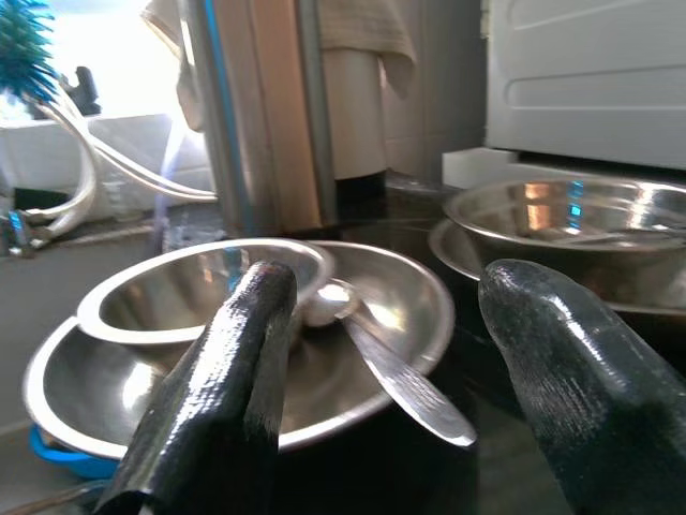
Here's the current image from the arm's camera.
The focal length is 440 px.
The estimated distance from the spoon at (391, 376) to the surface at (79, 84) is 0.56 m.
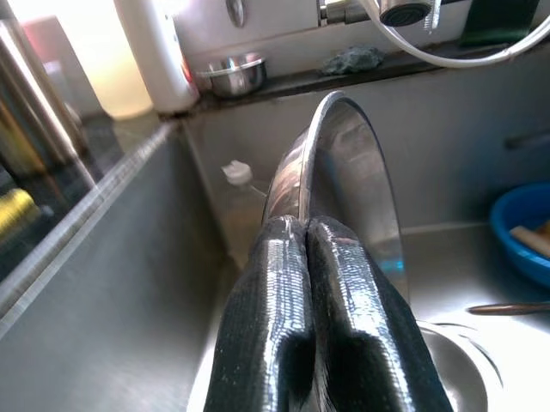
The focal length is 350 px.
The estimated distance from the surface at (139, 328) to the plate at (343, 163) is 0.21 m.
